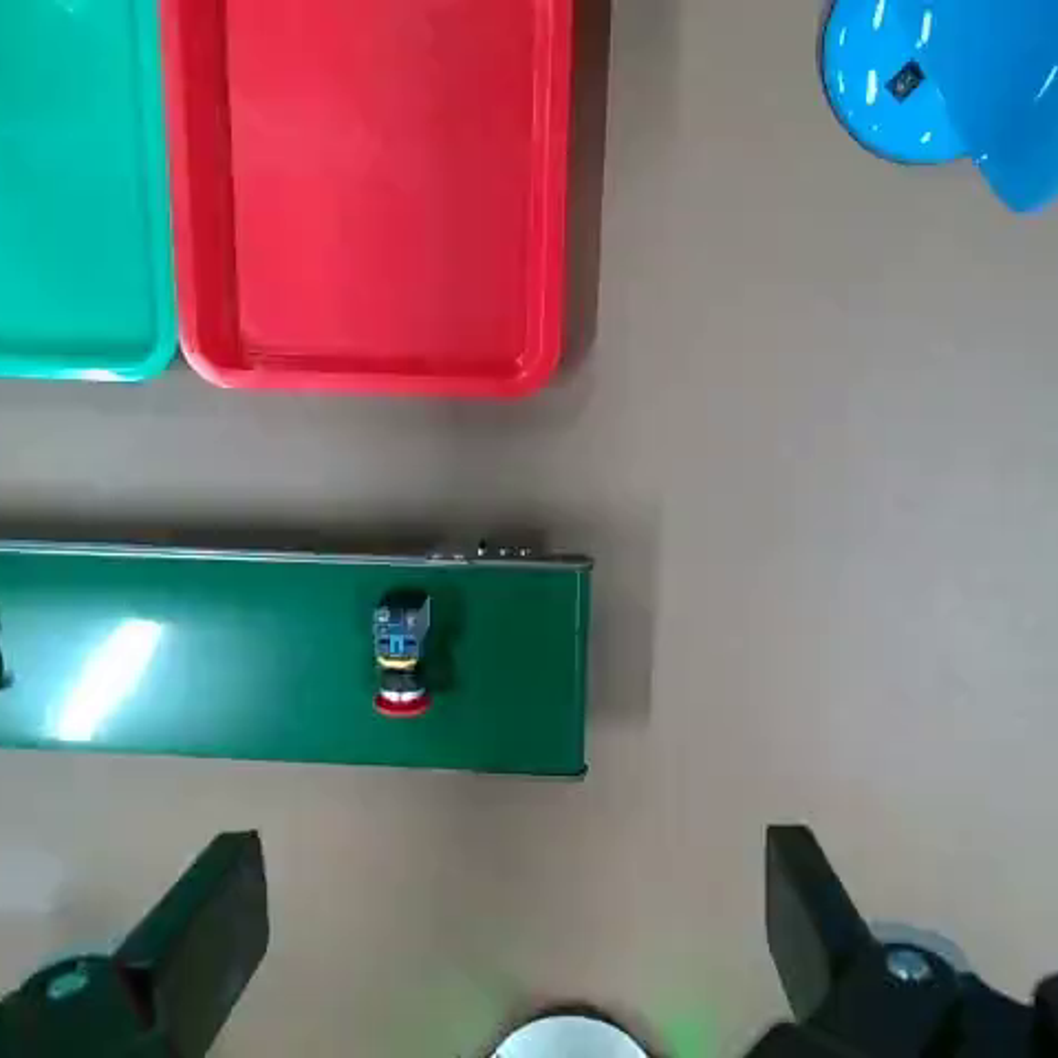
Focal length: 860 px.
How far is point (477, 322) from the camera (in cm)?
59.9
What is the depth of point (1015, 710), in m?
0.654
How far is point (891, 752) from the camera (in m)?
0.665
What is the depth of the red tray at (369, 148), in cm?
57.0
